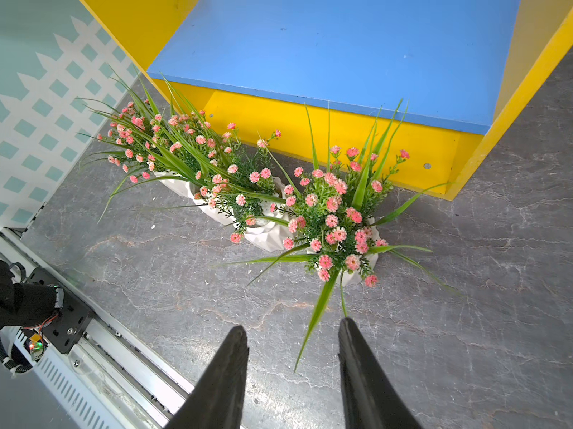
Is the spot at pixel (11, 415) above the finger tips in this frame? No.
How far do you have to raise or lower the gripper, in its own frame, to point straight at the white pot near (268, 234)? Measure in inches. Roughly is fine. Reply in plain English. Move 3in down.
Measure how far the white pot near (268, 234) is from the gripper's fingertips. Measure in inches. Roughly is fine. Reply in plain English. 9in, roughly.
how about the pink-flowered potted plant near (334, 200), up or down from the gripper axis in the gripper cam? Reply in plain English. Camera frame says up.
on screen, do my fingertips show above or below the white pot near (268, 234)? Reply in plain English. The fingertips appear below the white pot near (268, 234) in the image.
